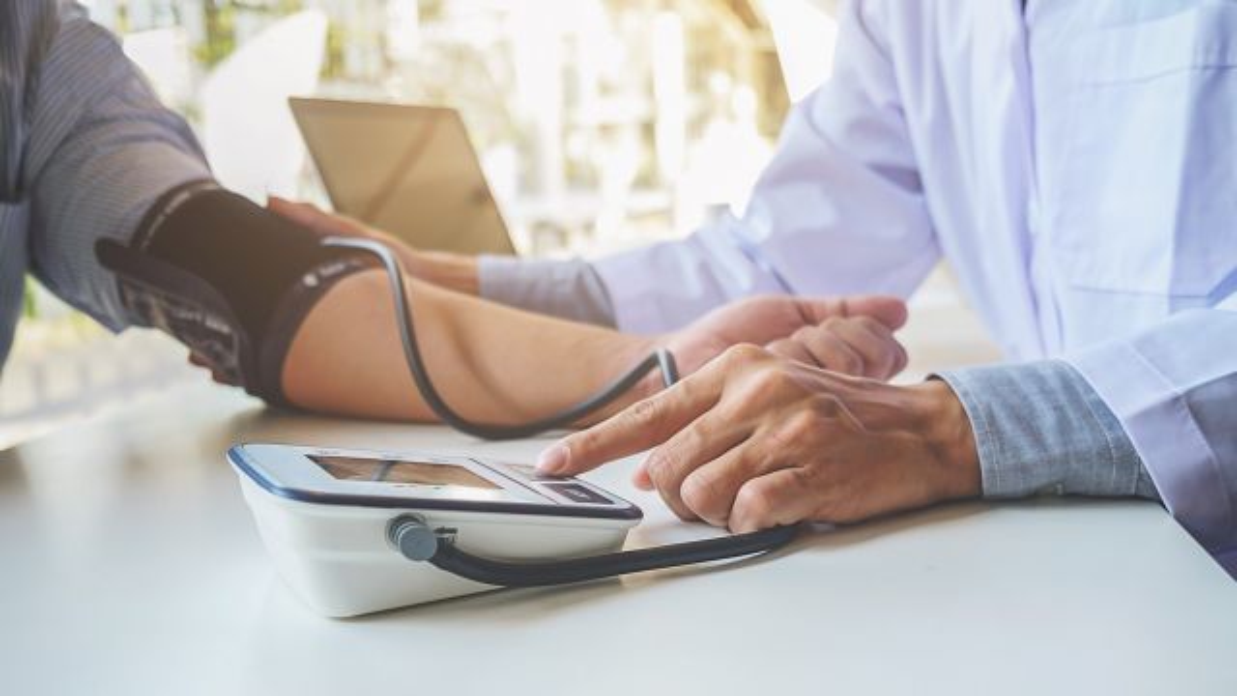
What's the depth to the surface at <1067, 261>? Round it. 99 centimeters.
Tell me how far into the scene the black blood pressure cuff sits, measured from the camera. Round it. 89 centimeters.
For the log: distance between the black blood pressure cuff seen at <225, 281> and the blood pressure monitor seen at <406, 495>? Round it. 34 centimeters.
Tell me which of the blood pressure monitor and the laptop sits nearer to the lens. The blood pressure monitor.
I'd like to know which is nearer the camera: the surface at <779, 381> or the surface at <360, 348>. The surface at <779, 381>.
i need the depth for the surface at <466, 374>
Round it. 90 centimeters.
